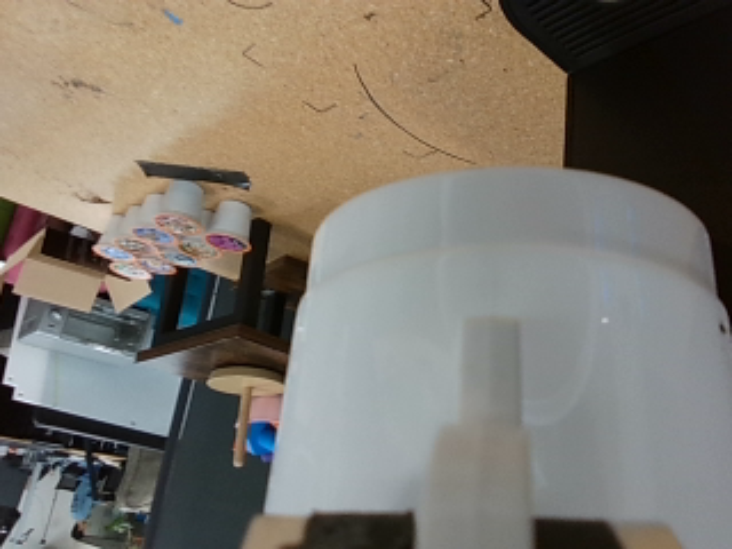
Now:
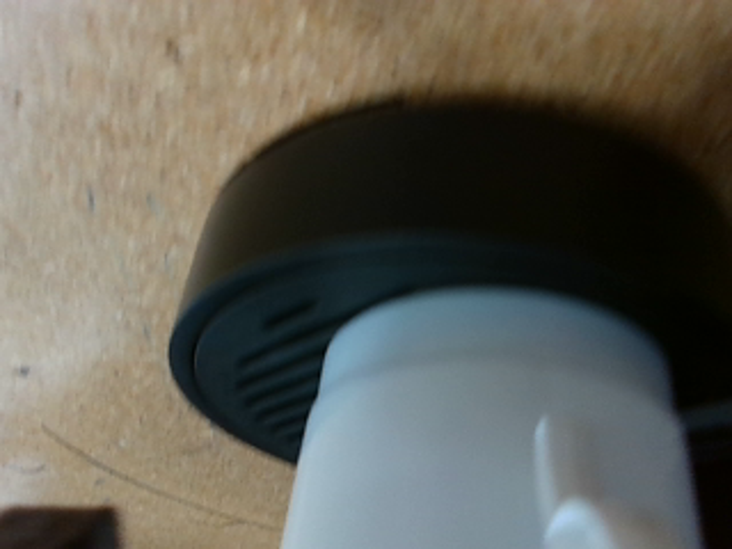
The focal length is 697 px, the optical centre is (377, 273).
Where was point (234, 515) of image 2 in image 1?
[433, 146]
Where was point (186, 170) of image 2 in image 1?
out of view
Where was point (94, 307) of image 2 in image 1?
out of view
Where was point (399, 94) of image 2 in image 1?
out of view
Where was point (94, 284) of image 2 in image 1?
out of view
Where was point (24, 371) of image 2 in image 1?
[368, 16]
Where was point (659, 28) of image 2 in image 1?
out of view
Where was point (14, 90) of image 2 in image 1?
out of view
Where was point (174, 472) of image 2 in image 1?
[413, 103]
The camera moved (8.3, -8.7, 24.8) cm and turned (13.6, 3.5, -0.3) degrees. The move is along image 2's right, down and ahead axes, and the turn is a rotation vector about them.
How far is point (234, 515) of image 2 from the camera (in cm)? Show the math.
Same point in image 1: (433, 146)
Lens distortion: small
Without the rotation = (433, 146) rotated by (-13.6, -3.5, 0.3) degrees = (390, 313)
Disparity in y = 313 - 515 = -202 px
Pixels from centre = 313 - 273 = 40 px
Depth = (focal length × move down - pixels from centre × move ahead) / disparity = (697 × (-8.7) - 40 × 24.8) / (-202) = (-6063.9 - 992) / (-202) = -7055.9 / (-202) = 34.9 cm
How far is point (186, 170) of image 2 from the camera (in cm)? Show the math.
Same point in image 1: out of view, so can't triangulate
Estimated depth ≈ 14.1 cm
